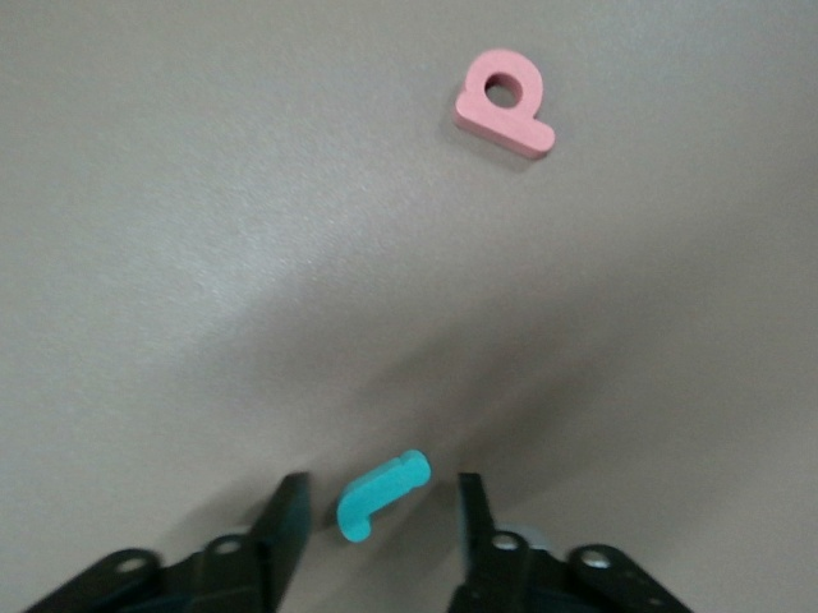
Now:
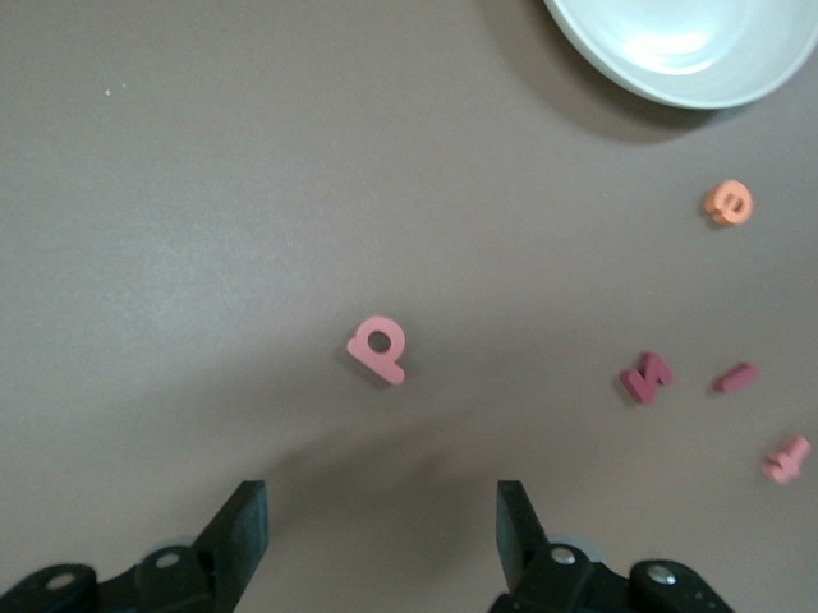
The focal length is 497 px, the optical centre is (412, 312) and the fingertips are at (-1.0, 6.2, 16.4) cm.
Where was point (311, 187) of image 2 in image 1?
out of view
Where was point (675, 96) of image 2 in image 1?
out of view
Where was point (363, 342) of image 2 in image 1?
[479, 96]
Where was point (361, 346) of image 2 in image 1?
[477, 103]
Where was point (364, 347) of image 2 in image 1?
[483, 103]
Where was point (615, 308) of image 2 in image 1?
out of view
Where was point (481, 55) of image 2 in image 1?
out of view
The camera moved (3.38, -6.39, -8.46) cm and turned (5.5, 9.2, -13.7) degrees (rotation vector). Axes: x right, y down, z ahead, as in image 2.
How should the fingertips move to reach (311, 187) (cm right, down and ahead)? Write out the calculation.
Same point in image 1: out of view, so can't triangulate
Depth: about 24.2 cm
Right of the camera = (x - centre x) * depth / focal length = (311 - 412) * 24.2 / 497 = -4.9 cm
Down from the camera = (y - centre y) * depth / focal length = (187 - 312) * 24.2 / 497 = -6.1 cm
From the fingertips = (right, down, depth) - fingertips = (-4.9, -6.1, 24.2) - (-1.0, 6.2, 16.4) = (-3.9, -12.3, 7.8) cm
Between the fingers? no
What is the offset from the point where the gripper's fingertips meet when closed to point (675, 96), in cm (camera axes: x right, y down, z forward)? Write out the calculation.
Same point in image 1: out of view, so can't triangulate
Depth: about 26.7 cm
Right of the camera: about 14.3 cm
Down from the camera: about -11.7 cm
From the fingertips = (right, down, depth) - fingertips = (14.3, -11.7, 26.7) - (-1.0, 6.2, 16.4) = (15.3, -17.9, 10.3) cm
Between the fingers? no
